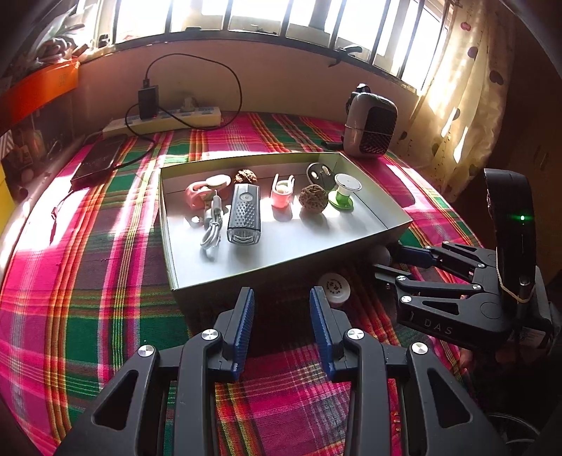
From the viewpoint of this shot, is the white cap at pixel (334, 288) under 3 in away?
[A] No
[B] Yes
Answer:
A
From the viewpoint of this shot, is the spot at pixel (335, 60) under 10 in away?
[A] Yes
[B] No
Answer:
B
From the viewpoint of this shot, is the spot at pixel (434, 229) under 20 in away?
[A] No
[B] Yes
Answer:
B
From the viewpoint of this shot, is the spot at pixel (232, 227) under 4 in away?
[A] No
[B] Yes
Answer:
A
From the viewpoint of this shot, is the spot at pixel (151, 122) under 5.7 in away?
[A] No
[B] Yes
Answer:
A
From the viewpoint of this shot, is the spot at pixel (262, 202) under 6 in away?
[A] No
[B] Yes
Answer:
A
